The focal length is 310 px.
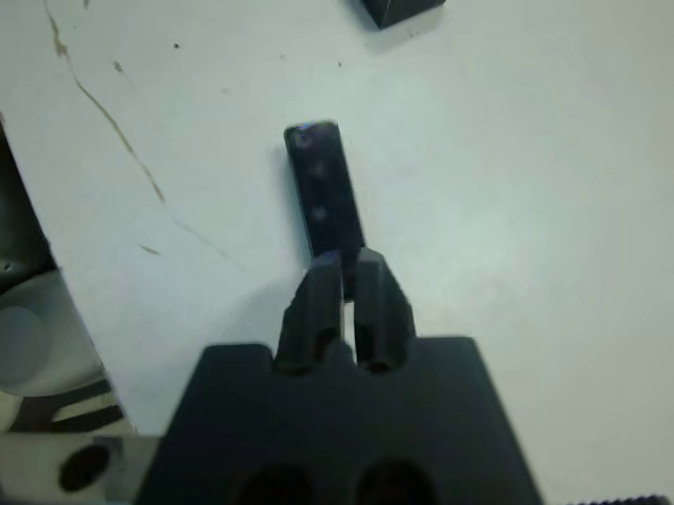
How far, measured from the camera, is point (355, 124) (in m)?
0.17

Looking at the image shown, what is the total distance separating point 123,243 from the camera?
0.15 meters

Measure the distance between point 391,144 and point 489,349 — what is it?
12.6cm

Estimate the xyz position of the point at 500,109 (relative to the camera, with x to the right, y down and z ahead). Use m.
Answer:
(0.092, -0.096, 0.188)

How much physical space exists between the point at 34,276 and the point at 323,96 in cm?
25.7

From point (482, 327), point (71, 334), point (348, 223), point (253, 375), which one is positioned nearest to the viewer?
point (253, 375)

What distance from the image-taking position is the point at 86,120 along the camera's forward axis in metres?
0.16

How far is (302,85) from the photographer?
0.17 m

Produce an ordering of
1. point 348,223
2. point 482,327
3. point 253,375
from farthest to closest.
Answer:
1. point 482,327
2. point 348,223
3. point 253,375

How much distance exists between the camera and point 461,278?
0.568 ft

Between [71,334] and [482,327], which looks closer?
[482,327]

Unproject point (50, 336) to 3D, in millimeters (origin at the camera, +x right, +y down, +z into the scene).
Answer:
(-208, 46, 214)

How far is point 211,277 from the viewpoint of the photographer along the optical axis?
0.15 m

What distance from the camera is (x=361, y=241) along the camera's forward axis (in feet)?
0.50

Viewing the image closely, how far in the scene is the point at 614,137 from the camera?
0.645 ft

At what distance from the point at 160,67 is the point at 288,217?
10.5 centimetres

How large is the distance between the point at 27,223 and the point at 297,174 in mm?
237

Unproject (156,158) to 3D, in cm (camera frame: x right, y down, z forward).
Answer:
(-9.7, -5.7, 15.8)

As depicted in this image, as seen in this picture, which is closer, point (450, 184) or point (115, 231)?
point (115, 231)

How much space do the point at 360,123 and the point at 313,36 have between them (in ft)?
0.19

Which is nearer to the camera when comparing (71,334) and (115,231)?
(115,231)

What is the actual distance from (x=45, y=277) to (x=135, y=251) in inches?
5.84

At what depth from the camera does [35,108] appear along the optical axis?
0.15 meters
